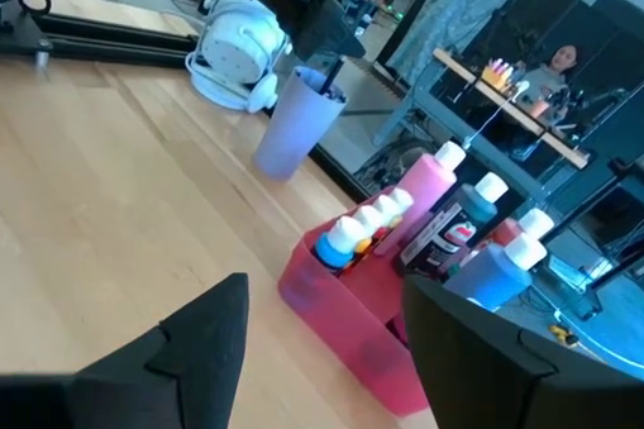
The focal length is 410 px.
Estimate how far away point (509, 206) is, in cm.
268.9
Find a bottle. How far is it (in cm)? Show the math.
Position in the image: (491, 280)
Endpoints: (482, 252), (518, 294)
Span in the image = √((518 - 482)² + (294 - 252)²) = 55 px
Physical span ≈ 4.9 cm
Distance from the camera = focal length · physical span / span in the image = 410 · 4.9 / 55 = 36.5 cm
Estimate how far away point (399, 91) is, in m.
4.720
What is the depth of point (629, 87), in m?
2.878
